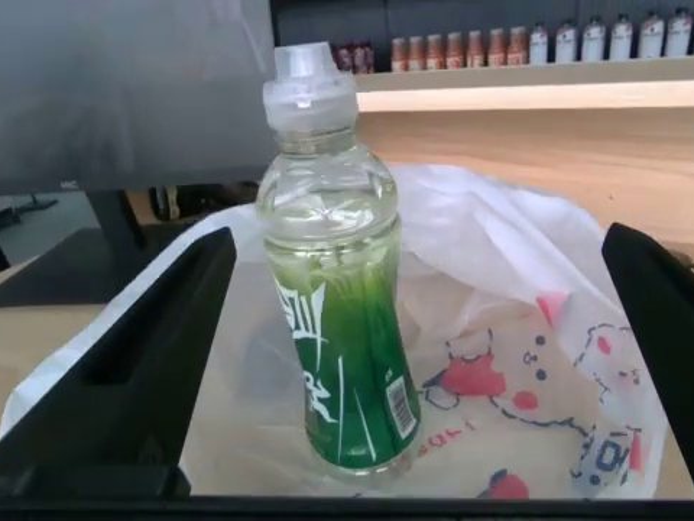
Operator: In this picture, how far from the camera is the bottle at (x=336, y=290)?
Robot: 8.7 inches.
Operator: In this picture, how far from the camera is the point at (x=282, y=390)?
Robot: 13.2 inches.
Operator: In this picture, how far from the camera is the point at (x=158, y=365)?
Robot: 3.3 inches.
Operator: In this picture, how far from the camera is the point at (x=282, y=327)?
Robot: 13.4 inches.
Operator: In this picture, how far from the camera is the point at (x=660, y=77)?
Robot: 13.1 inches.
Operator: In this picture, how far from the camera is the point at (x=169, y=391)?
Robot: 3.4 inches.
